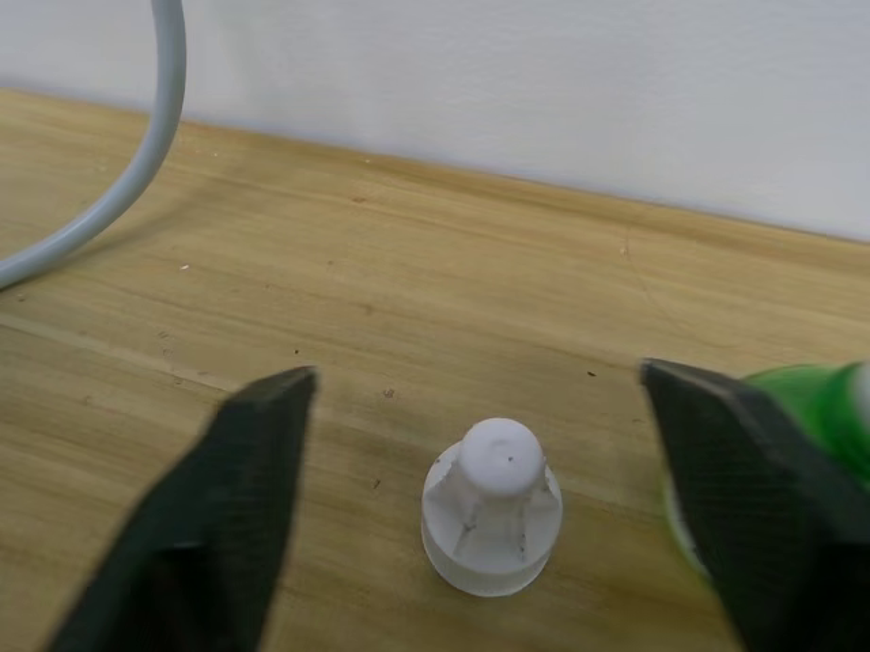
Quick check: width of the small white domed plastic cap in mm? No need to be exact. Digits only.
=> 26
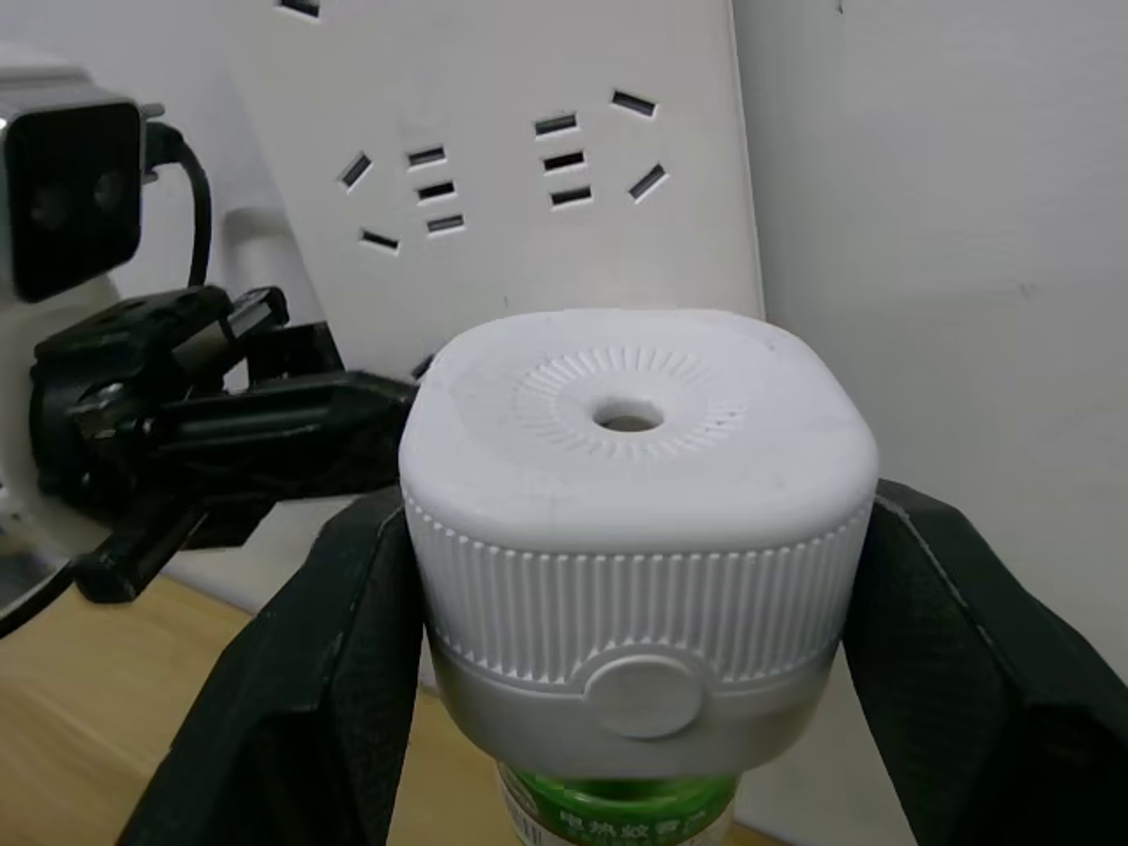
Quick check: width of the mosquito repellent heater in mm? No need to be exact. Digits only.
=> 49
